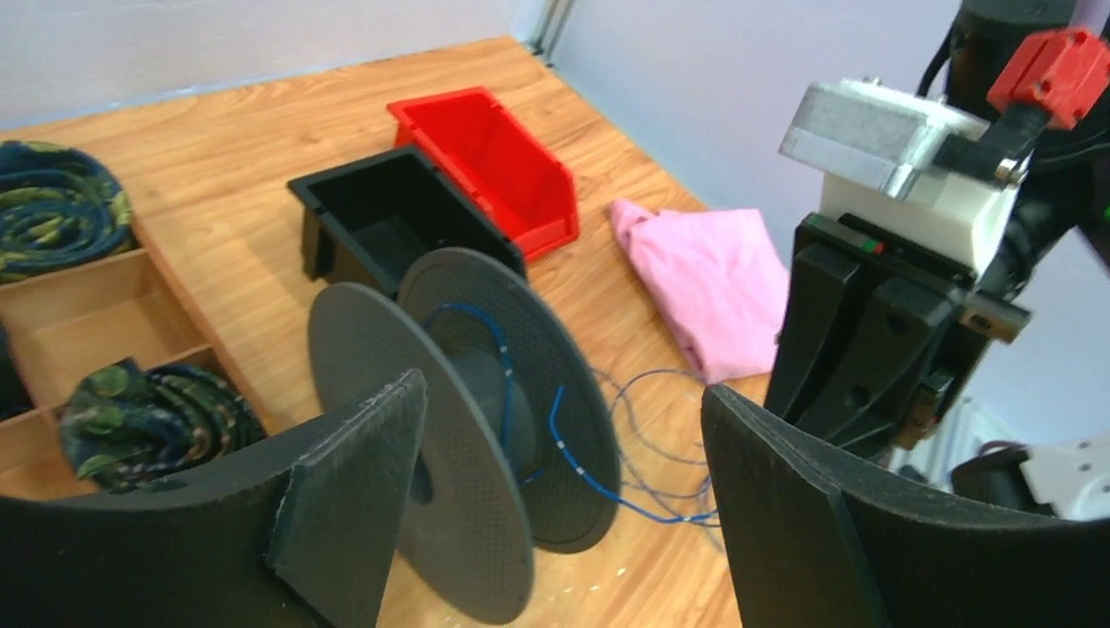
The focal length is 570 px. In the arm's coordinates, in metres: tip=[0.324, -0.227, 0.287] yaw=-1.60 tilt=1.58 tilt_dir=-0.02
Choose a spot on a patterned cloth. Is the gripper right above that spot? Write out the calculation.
Patterned cloth: at (63, 196)
Going straight down, the gripper lands at: (409, 618)
Gap right in the picture ≈ -0.280 m
Gap up in the picture ≈ 0.213 m
Picture right, in the arm's axes = (cos(yaw), sin(yaw)) = (cos(-1.60), sin(-1.60)) = (-0.029, -1.000)
Picture up, in the arm's axes = (-sin(yaw), cos(yaw)) = (1.000, -0.029)
Move = gap right × picture right + gap up × picture up = -0.280 × (-0.029, -1.000) + 0.213 × (1.000, -0.029) = (0.221, 0.274) m
Target = tip + move = (0.324, -0.227) + (0.221, 0.274) = (0.545, 0.047) m
Length of the move = √(0.221² + 0.274²) = 0.352 m
Lined up (within 0.02 m)? 0.352 ≥ 0.02, so no
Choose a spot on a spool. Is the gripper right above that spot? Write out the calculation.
Spool: at (503, 500)
Going straight down, the gripper lands at: (409, 618)
Gap right in the picture ≈ 0.012 m
Gap up in the picture ≈ 0.012 m
Picture right, in the arm's axes = (cos(yaw), sin(yaw)) = (cos(-1.60), sin(-1.60)) = (-0.029, -1.000)
Picture up, in the arm's axes = (-sin(yaw), cos(yaw)) = (1.000, -0.029)
Move = gap right × picture right + gap up × picture up = 0.012 × (-0.029, -1.000) + 0.012 × (1.000, -0.029) = (0.012, -0.012) m
Target = tip + move = (0.324, -0.227) + (0.012, -0.012) = (0.336, -0.239) m
Length of the move = √(0.012² + (-0.012)²) = 0.017 m
Lined up (within 0.02 m)? 0.017 < 0.02, so yes
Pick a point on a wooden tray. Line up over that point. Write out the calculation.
Wooden tray: at (102, 313)
Going straight down, the gripper lands at: (409, 618)
Gap right in the picture ≈ -0.241 m
Gap up in the picture ≈ 0.158 m
Picture right, in the arm's axes = (cos(yaw), sin(yaw)) = (cos(-1.60), sin(-1.60)) = (-0.029, -1.000)
Picture up, in the arm's axes = (-sin(yaw), cos(yaw)) = (1.000, -0.029)
Move = gap right × picture right + gap up × picture up = -0.241 × (-0.029, -1.000) + 0.158 × (1.000, -0.029) = (0.165, 0.236) m
Target = tip + move = (0.324, -0.227) + (0.165, 0.236) = (0.489, 0.009) m
Length of the move = √(0.165² + 0.236²) = 0.288 m
Lined up to begin with (within 0.02 m)? 0.288 ≥ 0.02, so no
